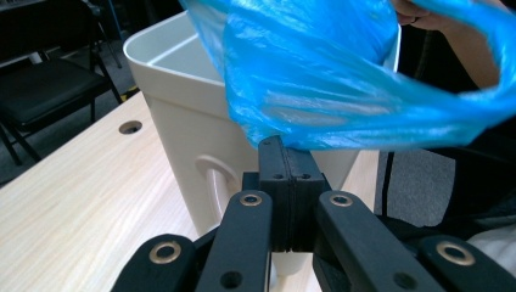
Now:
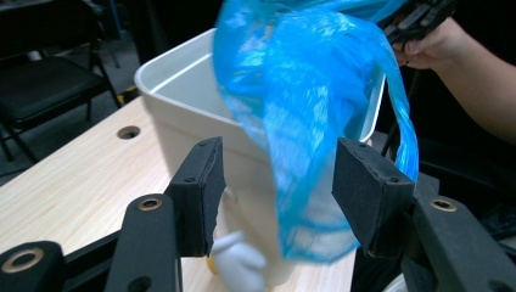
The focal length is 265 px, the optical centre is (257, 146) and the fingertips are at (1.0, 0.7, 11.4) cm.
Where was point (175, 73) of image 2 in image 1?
[175, 45]
